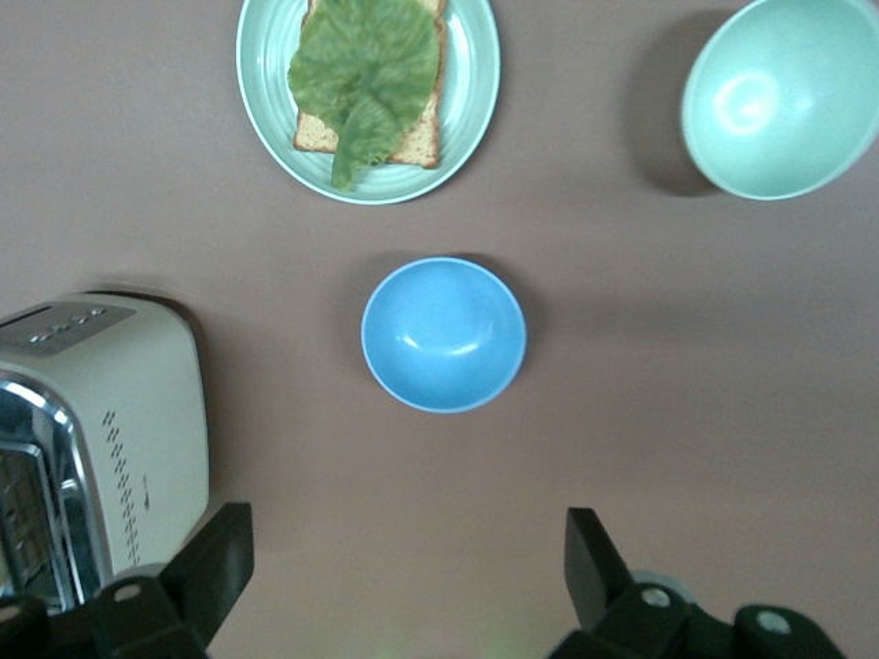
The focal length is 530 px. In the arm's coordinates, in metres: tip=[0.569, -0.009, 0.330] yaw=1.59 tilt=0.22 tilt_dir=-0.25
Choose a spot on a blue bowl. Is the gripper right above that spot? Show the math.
Blue bowl: at (444, 323)
Spot straight below the gripper: (452, 297)
Offset right in the image ~ -0.007 m
Offset up in the image ~ -0.024 m
Image right, in the arm's axes = (cos(yaw), sin(yaw)) = (cos(1.59), sin(1.59)) = (-0.019, 1.000)
Image up, in the arm's axes = (-sin(yaw), cos(yaw)) = (-1.000, -0.019)
Move = offset right * image right + offset up * image up = -0.007 * (-0.019, 1.000) + (-0.024) * (-1.000, -0.019) = (0.024, -0.007) m
New position = tip + move = (0.569, -0.009) + (0.024, -0.007) = (0.593, -0.016) m
Length of the move = sqrt(0.024**2 + (-0.007)**2) = 0.025 m
Lined up (within 0.02 m)? 0.025 >= 0.02, so no
